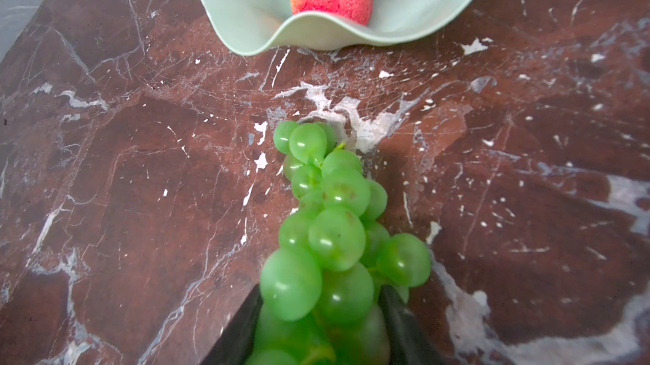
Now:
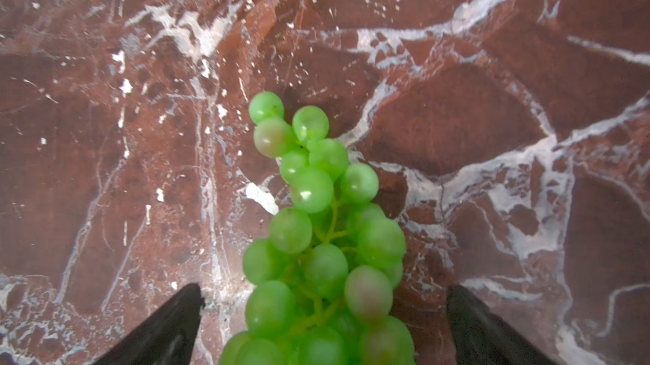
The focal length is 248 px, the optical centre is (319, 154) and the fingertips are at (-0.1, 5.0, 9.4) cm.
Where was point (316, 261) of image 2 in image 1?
out of view
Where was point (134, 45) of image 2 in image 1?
[280, 119]
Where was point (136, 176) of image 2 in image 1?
[247, 272]
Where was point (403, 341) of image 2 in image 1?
out of view
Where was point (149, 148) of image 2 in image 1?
[271, 243]
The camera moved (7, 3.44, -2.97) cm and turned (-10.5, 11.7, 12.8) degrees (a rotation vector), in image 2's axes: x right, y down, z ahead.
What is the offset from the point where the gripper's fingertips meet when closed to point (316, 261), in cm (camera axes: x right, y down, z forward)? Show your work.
In image 1: out of view, so can't triangulate
Depth ~ 10.1 cm
Right of the camera ~ -0.1 cm
Down from the camera ~ 4.1 cm
Offset = (right, down, depth) - fingertips = (-0.1, 4.1, 10.1) - (-0.1, 5.0, 9.4) = (0.0, -0.9, 0.7) cm
Between the fingers? maybe
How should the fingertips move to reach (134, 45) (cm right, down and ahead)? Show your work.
In image 1: (280, 119)
Lens distortion: small
With the camera's turn undone = (280, 119) rotated by (10.5, -11.7, -12.8) degrees = (210, 84)
Parallax in x = 210 - 134 = 76 px
Pixels from centre = 210 - 319 = -109 px
Depth = (focal length * move right - pixels from centre * move ahead) / parallax = (248 * 7 - (-109) * (-2.97)) / 76 = (1736 - 323.73) / 76 = 1412.27 / 76 = 18.6 cm
Right of the camera ~ -13.9 cm
Down from the camera ~ -7.7 cm
Offset = (right, down, depth) - fingertips = (-13.9, -7.7, 18.6) - (-0.1, 5.0, 9.4) = (-13.8, -12.7, 9.2) cm
Between the fingers? no
